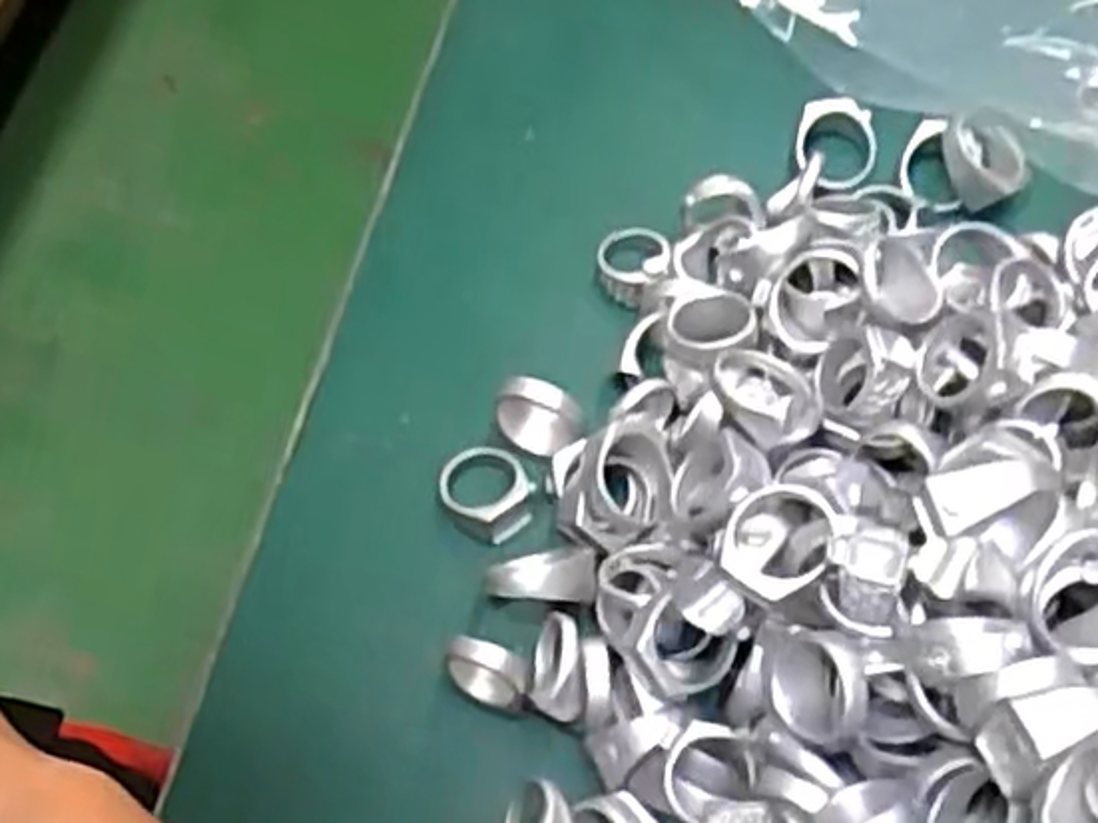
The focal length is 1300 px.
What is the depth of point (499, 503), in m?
0.33
